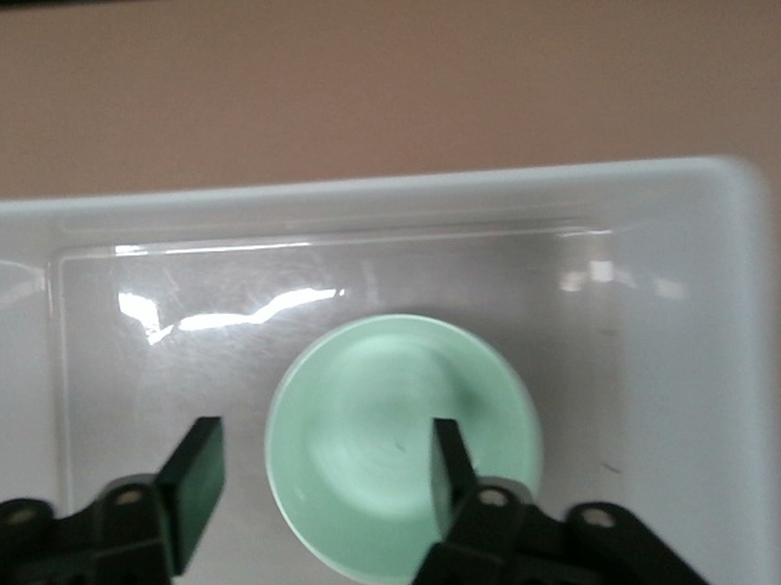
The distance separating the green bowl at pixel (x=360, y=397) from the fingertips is 4.8 inches.
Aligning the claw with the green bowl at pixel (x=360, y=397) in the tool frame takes 0.4 inches right and 0.8 inches down.
